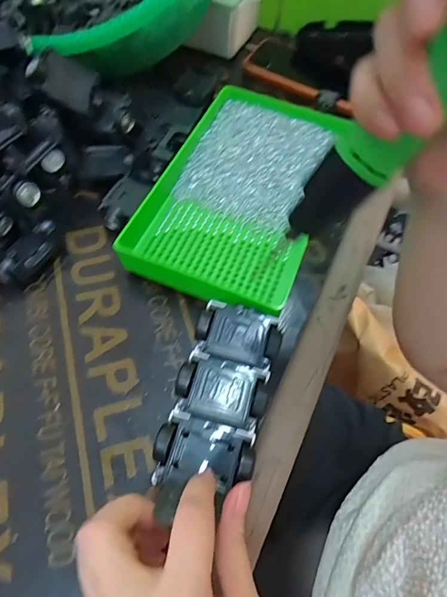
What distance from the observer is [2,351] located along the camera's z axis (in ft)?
1.006

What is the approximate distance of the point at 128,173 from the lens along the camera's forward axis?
1.246 ft

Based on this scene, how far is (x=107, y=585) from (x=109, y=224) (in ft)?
0.911

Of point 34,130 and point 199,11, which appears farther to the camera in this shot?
point 199,11

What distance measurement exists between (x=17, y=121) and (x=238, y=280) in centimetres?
22.9

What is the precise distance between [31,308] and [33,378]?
0.206 feet

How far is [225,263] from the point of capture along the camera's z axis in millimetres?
347

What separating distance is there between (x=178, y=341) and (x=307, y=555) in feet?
0.809

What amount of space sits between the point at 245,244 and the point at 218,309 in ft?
0.292

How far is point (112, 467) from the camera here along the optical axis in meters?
0.271

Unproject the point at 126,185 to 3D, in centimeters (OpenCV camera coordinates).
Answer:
(-9.4, -11.1, 37.7)

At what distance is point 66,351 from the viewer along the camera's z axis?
311 millimetres

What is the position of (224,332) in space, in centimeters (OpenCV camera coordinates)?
(0.1, 2.5, 28.4)

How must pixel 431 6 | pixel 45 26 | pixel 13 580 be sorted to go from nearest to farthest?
pixel 431 6, pixel 13 580, pixel 45 26

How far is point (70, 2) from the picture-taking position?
1.297 ft

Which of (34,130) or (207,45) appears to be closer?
(34,130)

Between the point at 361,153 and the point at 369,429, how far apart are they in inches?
13.55

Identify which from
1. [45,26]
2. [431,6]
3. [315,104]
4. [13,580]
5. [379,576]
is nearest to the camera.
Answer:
[431,6]

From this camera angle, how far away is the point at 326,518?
379 mm

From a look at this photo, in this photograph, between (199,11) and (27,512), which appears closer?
(27,512)

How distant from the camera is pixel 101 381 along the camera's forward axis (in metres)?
0.301

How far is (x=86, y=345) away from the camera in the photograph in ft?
1.032

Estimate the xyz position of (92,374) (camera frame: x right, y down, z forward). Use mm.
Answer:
(-103, 60, 304)
